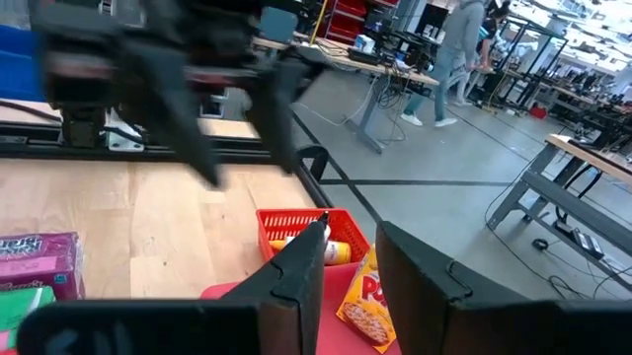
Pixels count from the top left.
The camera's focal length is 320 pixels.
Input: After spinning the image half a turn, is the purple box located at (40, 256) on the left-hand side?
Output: no
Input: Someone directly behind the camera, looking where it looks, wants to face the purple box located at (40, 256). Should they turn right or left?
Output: left
